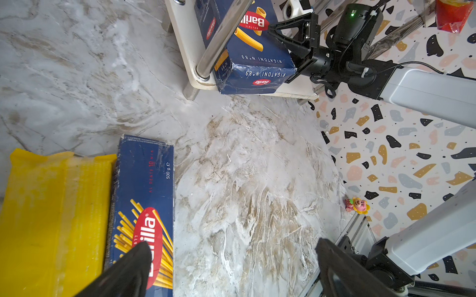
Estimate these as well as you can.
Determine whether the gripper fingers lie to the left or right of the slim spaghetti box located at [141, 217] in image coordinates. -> right
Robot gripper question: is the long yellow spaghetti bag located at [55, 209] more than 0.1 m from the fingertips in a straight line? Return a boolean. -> true
